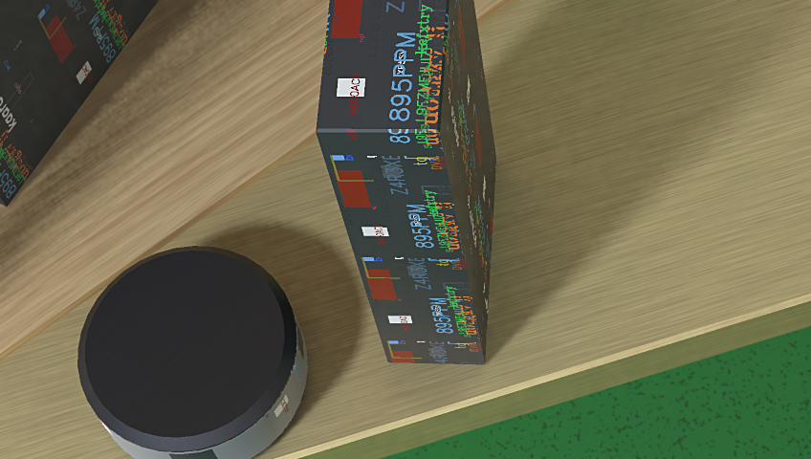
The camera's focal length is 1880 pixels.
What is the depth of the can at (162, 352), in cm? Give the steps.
Real size ≈ 8.7 cm
Endpoints: (77, 352), (306, 352)
Size in the image = 306 − 77 = 229 px
Distance = focal length × real size ÷ size in the image = 1880 × 8.7 ÷ 229 = 71.4 cm
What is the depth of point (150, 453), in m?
0.705
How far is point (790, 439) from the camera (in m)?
1.589
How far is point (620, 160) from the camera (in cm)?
76.5
